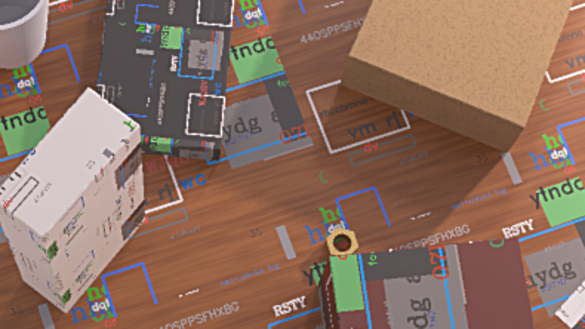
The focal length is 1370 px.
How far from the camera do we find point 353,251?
0.91 metres

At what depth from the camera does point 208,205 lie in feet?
3.02

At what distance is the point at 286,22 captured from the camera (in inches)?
38.22

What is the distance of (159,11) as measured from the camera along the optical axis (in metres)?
0.94

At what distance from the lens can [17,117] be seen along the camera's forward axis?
93.0 cm

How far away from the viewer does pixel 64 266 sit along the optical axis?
803mm

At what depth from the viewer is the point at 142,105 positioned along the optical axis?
0.92 meters

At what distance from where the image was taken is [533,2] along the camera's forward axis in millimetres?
937
